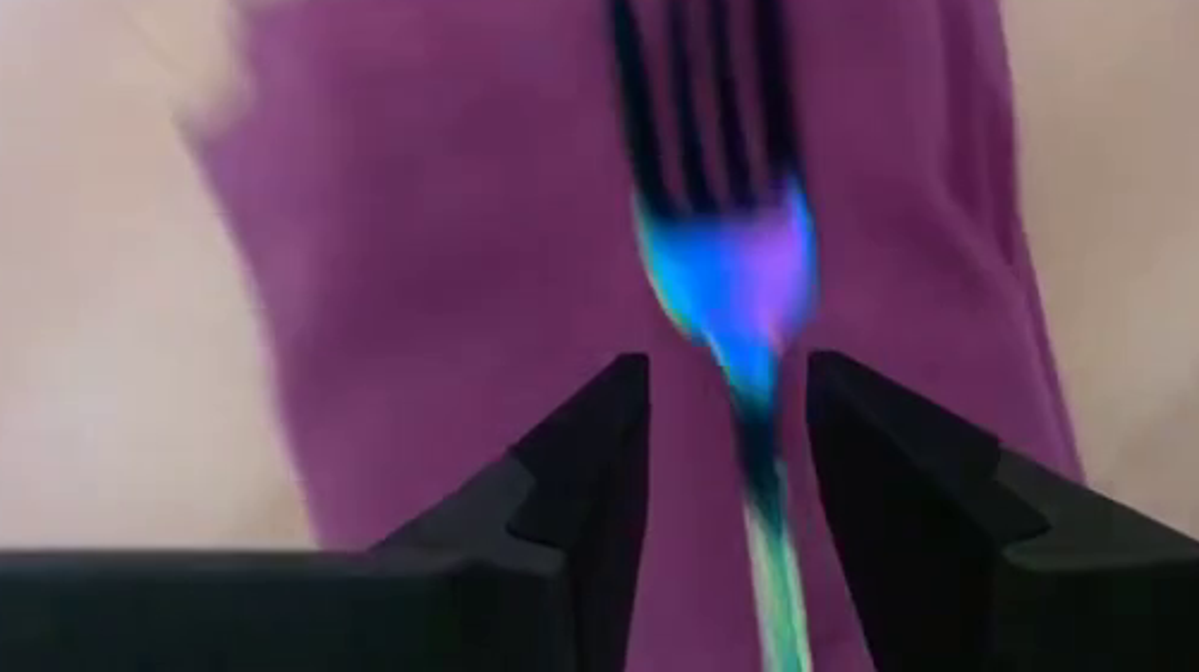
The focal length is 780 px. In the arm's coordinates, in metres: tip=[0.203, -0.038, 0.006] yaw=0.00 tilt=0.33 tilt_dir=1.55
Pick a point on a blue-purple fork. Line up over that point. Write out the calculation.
Blue-purple fork: pixel (735, 266)
Spot straight below the gripper: (724, 370)
Gap right in the image: about 0.002 m
Gap up in the image: about 0.016 m
Image right, in the arm's axes = (cos(yaw), sin(yaw)) = (cos(0.00), sin(0.00)) = (1.000, 0.000)
Image up, in the arm's axes = (-sin(yaw), cos(yaw)) = (0.000, 1.000)
Move = gap right * image right + gap up * image up = 0.002 * (1.000, 0.000) + 0.016 * (0.000, 1.000) = (0.002, 0.016) m
New position = tip + move = (0.203, -0.038) + (0.002, 0.016) = (0.205, -0.022) m
Length of the move = sqrt(0.002^2 + 0.016^2) = 0.016 m
Lined up to begin with (within 0.02 m)? 0.016 < 0.02, so yes
